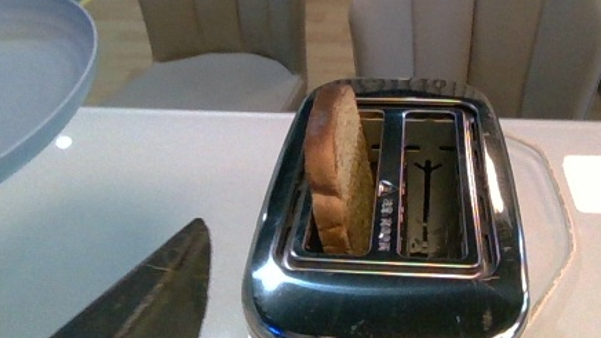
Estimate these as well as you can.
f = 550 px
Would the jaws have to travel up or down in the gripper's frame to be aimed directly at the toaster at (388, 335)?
It's down.
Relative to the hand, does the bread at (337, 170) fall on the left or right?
Should be left.
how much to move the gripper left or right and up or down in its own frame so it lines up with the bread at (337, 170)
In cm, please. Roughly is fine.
It's 3 cm to the left and 12 cm down.
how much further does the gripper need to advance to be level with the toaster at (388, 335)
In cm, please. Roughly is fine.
Close to 10 cm.
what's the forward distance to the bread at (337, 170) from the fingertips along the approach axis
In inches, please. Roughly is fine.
Something like 7 in.
